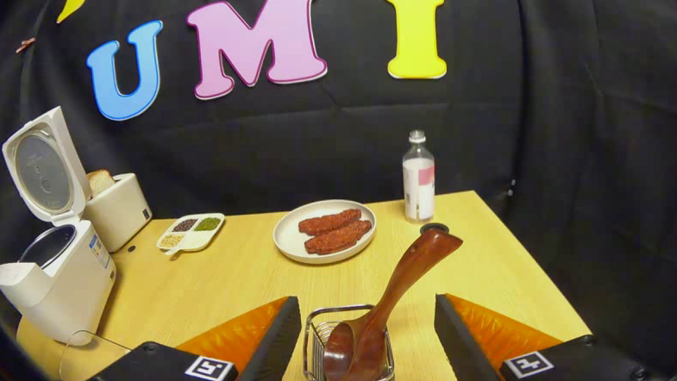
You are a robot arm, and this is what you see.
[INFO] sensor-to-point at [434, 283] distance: 360 mm
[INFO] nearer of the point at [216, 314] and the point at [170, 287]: the point at [216, 314]
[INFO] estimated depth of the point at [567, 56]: 467 mm
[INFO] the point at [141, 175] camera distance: 719 mm
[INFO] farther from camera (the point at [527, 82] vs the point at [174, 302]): the point at [527, 82]
